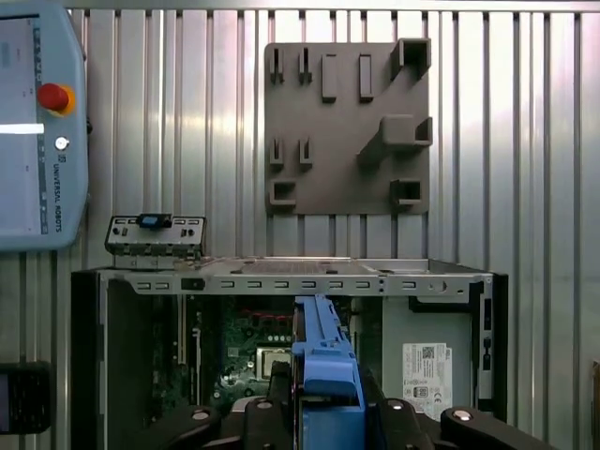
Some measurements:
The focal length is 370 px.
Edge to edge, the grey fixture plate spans 201 millimetres.
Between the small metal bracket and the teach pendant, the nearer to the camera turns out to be the small metal bracket.
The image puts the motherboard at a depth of 455 millimetres.
